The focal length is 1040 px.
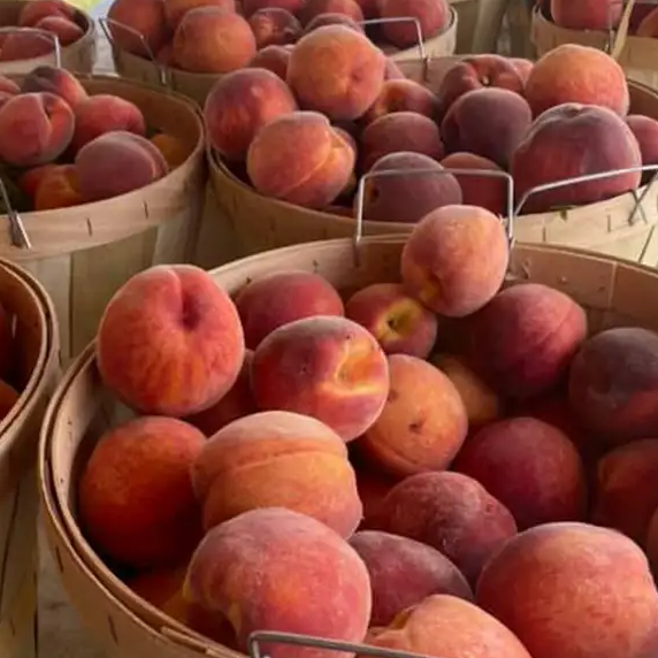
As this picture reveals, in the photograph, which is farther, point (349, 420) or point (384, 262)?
point (384, 262)

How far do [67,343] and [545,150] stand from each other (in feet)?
1.72

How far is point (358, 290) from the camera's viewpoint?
3.07ft

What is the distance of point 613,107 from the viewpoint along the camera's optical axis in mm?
1157

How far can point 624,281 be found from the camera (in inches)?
34.9

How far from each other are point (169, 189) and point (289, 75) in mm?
219

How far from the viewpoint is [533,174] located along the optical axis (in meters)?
1.02

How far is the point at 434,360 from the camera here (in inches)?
35.5

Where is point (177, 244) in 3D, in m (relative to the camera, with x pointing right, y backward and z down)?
(-0.17, -1.16, -0.09)

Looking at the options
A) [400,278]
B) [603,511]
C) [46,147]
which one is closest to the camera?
[603,511]

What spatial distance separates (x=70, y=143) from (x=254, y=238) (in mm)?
292

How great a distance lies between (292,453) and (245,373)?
0.57 feet

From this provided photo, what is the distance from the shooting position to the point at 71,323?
1.08 meters

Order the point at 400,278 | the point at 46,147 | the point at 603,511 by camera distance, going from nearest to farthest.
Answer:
the point at 603,511 < the point at 400,278 < the point at 46,147

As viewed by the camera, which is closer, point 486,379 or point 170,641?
point 170,641

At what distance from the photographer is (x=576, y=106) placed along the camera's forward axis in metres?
1.06

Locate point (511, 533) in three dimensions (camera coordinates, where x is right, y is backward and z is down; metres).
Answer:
(0.12, -0.71, 0.14)

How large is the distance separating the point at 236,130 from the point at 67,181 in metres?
0.20

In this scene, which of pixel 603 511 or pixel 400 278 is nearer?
pixel 603 511

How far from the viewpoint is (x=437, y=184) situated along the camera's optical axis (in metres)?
1.01

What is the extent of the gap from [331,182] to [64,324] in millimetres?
315

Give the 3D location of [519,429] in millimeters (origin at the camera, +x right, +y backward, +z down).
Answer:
(143, -795, 76)

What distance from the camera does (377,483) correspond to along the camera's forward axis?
2.60 feet
